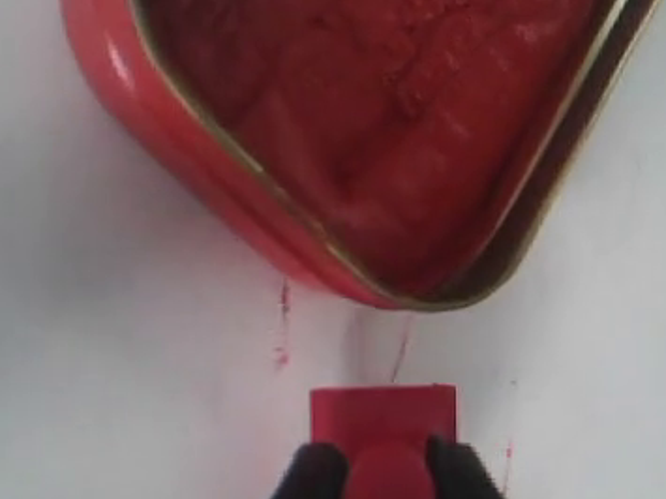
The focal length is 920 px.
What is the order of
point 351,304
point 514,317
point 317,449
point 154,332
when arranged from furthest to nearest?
1. point 514,317
2. point 351,304
3. point 154,332
4. point 317,449

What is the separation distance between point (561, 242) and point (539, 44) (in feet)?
0.146

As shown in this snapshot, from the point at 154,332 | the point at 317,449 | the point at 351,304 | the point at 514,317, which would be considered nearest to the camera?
the point at 317,449

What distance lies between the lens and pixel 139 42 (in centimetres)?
10.8

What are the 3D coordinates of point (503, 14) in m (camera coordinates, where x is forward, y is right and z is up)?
(0.162, 0.030, 0.041)

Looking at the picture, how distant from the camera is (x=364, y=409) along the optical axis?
0.374 feet

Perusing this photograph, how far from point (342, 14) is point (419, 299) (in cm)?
4.6

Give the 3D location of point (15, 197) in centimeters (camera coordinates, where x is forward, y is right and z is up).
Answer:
(12.2, -4.1, 0.7)

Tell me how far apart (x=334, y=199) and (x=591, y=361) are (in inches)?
3.33

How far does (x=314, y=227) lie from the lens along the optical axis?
125 millimetres

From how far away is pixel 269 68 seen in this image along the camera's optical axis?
13.6 cm

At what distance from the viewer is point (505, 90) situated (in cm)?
16.1

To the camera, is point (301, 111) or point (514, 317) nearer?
point (301, 111)

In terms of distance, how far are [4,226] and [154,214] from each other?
21 mm

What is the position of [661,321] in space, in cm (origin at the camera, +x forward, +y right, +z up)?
(21.3, 7.7, -1.7)

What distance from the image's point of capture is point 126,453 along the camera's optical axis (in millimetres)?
131

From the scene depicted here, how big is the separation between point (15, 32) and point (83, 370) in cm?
4.5

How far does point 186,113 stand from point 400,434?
4.7 centimetres

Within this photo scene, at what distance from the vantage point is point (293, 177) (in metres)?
0.135

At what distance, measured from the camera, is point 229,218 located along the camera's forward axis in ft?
0.446

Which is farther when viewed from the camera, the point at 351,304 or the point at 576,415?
the point at 576,415

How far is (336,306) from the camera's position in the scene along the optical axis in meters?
0.154

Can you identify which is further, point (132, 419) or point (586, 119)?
point (586, 119)
